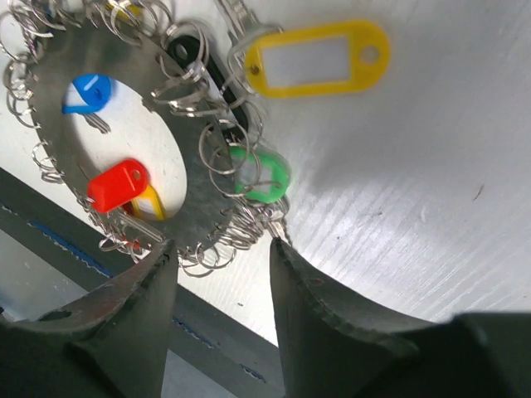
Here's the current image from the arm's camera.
Where would the blue tag at x=87, y=95 land, bottom or top, once the image is given a quarter-turn counterclockwise?
Answer:
Bottom
Suppose the blue tag at x=87, y=95 is pushed on its right side, camera view. Does it slide toward the green tag at x=268, y=192?
Answer:
No
If a point cloud filter discards everything nearer than a cutoff distance, which of the yellow tag at x=324, y=60 or the blue tag at x=87, y=95 could survive while the other is cut?
Answer:
The blue tag
Discarding the one that sits higher in the picture, which of the green tag at x=268, y=192 or the blue tag at x=87, y=95 is kept?
Answer:
The green tag
